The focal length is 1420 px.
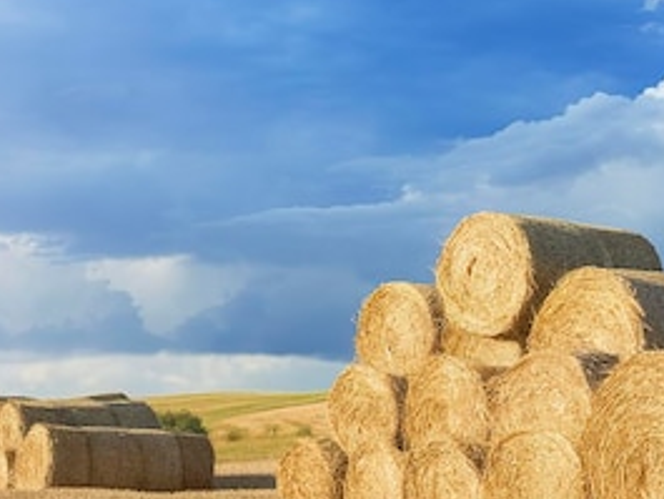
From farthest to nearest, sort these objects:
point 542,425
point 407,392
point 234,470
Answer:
1. point 234,470
2. point 407,392
3. point 542,425

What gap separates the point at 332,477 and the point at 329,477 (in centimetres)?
2

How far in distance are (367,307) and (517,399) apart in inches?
122

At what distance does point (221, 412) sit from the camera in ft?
143

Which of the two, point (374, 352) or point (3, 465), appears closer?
point (374, 352)

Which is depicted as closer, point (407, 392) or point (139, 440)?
point (407, 392)

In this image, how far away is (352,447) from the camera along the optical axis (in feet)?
44.7

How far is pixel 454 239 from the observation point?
13.2 meters

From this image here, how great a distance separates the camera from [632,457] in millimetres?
10033

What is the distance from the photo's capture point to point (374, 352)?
46.2 feet

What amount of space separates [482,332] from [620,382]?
2712 mm

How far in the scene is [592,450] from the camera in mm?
10416

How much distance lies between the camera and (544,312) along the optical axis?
12.3 metres

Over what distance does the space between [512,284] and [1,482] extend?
10.8 meters

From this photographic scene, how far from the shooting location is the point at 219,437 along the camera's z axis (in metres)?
33.9

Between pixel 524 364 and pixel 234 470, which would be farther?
pixel 234 470

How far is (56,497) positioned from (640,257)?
7.61 metres

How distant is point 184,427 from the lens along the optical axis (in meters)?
33.5

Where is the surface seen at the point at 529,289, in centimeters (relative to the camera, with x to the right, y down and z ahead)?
(174, 35, 1249)

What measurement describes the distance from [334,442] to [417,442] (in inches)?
50.5

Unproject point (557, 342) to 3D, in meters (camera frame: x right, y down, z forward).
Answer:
(1.93, 0.79, 12.12)

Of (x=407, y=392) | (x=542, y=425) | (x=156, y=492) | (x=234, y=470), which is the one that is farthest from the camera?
(x=234, y=470)

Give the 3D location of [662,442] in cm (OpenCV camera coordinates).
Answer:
(229, 133, 979)
